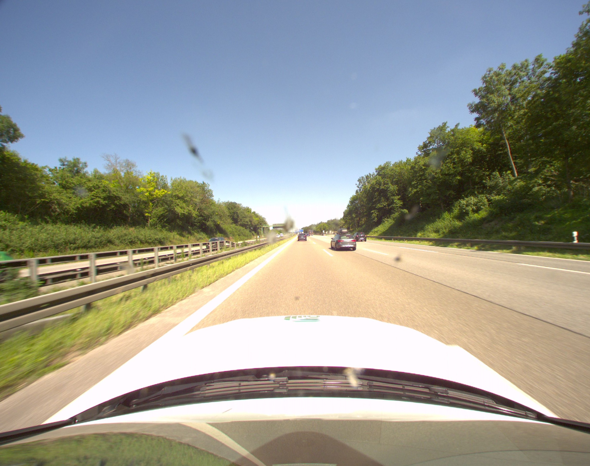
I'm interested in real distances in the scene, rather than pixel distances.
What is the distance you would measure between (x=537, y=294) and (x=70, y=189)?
44.8 m

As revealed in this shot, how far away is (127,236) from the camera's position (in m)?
33.4

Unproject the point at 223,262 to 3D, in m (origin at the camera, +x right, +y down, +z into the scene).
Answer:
(-3.28, 1.32, 9.56)

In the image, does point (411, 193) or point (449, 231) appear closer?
point (449, 231)

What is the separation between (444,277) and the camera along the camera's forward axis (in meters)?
7.02

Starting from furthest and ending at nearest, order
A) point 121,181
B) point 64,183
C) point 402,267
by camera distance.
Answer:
point 121,181 → point 64,183 → point 402,267

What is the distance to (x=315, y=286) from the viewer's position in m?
6.32

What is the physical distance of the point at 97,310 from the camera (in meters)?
3.69

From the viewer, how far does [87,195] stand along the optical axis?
30527mm

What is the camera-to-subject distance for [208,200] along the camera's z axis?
6557 cm

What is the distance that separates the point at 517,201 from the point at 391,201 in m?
34.7

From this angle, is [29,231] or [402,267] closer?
[402,267]

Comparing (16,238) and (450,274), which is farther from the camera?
(16,238)

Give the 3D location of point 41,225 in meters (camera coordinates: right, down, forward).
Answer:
(-28.85, -0.68, 24.74)

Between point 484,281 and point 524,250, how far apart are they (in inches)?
573

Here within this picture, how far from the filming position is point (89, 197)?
1187 inches

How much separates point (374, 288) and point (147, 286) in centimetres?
553

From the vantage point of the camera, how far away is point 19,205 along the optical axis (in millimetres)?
24993

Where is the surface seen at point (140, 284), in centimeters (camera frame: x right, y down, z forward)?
(-339, 111, 473)

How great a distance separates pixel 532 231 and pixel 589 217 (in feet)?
9.43

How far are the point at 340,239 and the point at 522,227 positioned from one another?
15.3 metres

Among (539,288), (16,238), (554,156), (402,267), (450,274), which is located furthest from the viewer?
(16,238)

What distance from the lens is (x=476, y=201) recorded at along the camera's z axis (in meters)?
26.2
